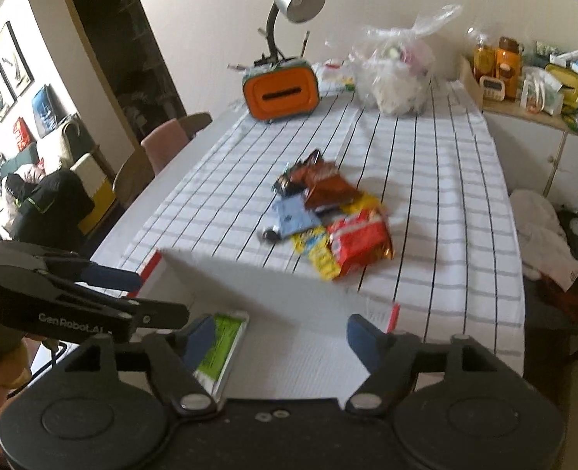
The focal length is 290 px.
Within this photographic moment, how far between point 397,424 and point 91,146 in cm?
236.6

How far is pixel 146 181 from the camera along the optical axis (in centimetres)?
85.2

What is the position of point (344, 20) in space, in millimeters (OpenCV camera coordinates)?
(200, -765, 808)

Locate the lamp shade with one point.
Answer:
(296, 1)

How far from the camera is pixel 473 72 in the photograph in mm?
636

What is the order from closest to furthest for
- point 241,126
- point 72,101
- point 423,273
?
point 423,273, point 241,126, point 72,101

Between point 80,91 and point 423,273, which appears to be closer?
point 423,273

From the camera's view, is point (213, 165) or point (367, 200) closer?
point (367, 200)

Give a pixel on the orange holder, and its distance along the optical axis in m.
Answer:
(281,93), 0.677 m

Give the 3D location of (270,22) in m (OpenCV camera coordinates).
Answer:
(-0.054, -0.701, 0.761)

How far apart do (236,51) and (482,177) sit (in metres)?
1.038

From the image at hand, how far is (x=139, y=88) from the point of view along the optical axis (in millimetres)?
2869

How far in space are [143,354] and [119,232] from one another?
23.56 inches

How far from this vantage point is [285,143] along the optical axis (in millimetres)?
650

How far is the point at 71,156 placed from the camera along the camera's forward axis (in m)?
1.597

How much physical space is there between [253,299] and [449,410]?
288mm

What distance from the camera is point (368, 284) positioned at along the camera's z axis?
358 millimetres

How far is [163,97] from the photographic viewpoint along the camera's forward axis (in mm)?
2947

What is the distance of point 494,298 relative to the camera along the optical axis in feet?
0.966
